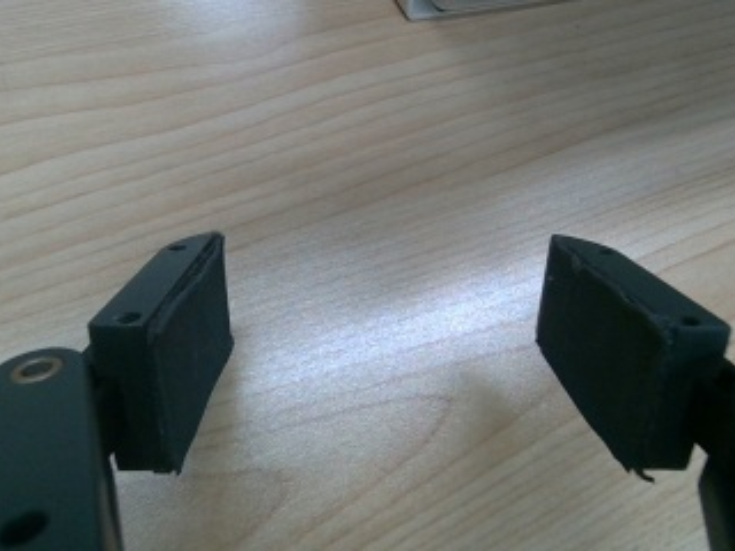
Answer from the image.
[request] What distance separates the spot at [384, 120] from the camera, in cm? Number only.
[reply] 15.4
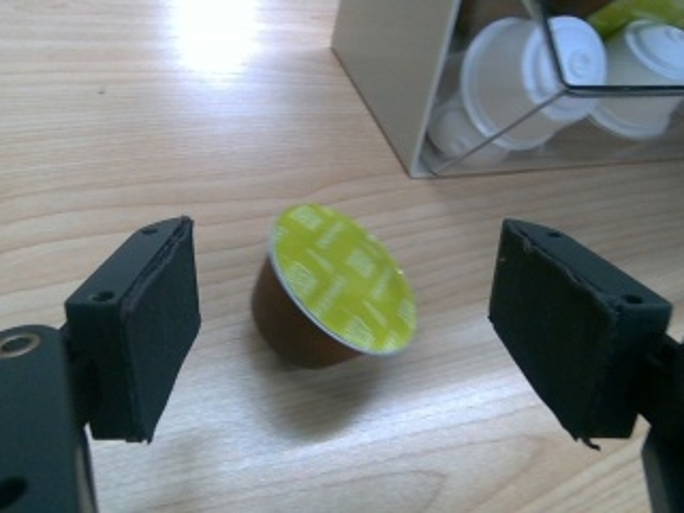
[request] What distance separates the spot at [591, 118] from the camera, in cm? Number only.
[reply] 19.8
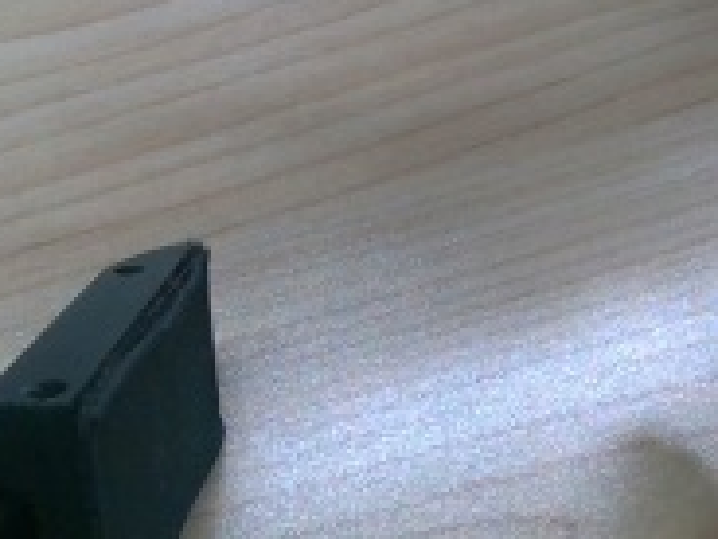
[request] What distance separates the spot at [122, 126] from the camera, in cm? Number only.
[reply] 13.0
